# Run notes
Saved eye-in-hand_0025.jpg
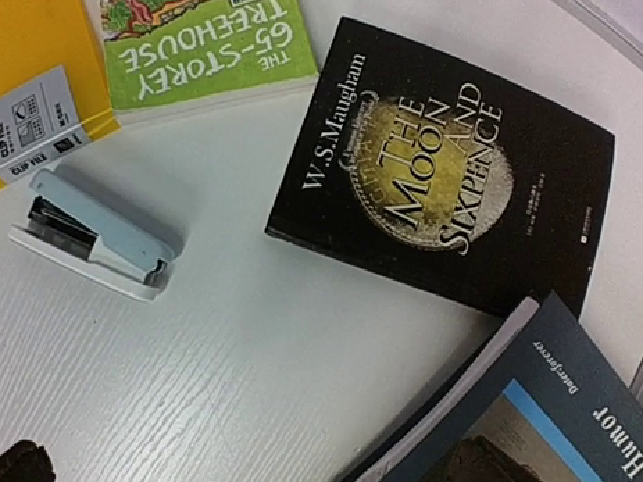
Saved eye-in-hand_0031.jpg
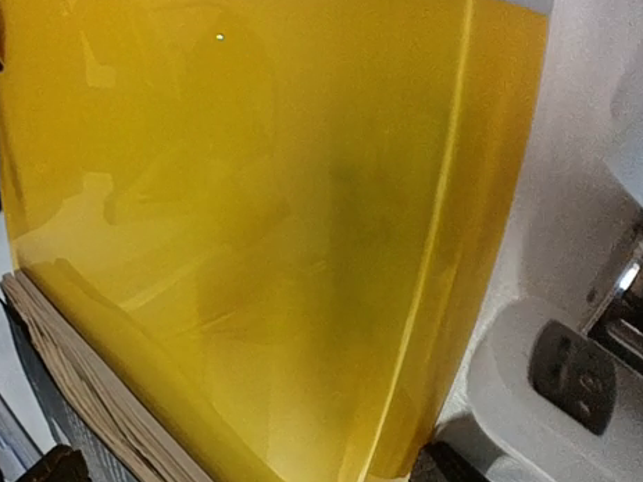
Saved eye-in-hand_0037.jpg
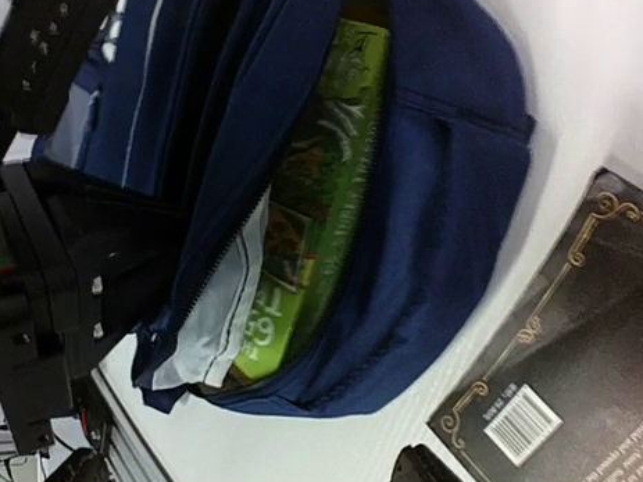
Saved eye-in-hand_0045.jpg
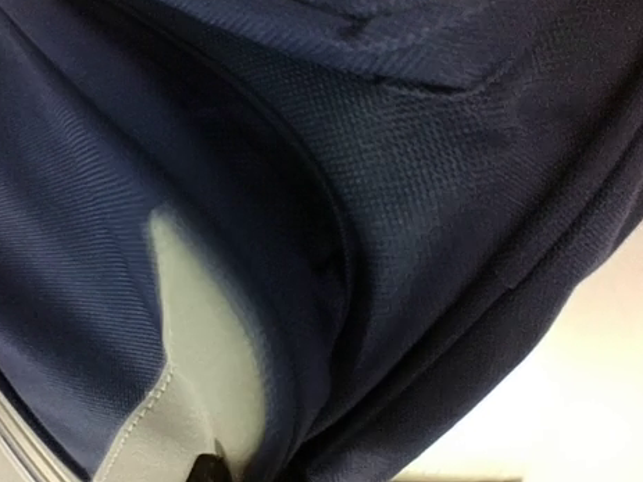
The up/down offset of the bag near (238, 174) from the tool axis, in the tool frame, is 2.3 inches up.
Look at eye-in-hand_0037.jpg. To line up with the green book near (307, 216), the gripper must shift right.
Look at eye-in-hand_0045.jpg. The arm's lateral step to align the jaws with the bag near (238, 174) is 0.2 inches left.
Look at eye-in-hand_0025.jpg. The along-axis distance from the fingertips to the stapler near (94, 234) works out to 7.6 inches.
